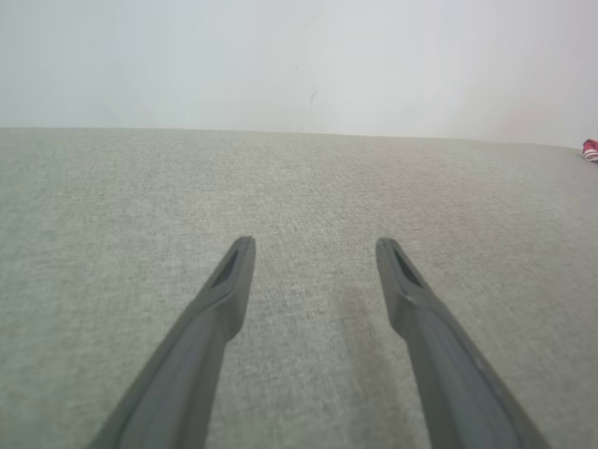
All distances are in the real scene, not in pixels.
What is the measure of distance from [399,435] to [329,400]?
22mm

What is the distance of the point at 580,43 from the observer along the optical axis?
1.890ft

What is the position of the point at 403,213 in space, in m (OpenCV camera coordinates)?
(0.062, -0.006, 0.176)

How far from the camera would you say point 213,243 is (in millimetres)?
133

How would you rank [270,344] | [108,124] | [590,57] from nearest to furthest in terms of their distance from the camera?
[270,344], [108,124], [590,57]

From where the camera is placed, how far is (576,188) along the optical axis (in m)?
0.269

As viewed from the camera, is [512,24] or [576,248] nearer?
[576,248]

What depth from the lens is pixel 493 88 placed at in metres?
0.575

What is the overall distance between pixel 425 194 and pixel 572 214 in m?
0.125

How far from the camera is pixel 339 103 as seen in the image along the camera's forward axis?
1.623 feet

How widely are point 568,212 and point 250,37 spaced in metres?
0.403

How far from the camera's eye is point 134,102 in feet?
1.317

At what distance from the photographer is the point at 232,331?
0.277 feet

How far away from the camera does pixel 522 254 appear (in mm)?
162

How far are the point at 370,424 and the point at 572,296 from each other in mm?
130

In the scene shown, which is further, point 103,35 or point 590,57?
point 590,57

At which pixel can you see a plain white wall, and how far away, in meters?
[305, 62], 0.442 meters

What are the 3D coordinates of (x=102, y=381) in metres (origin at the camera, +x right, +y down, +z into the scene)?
(-0.056, 0.044, 0.082)
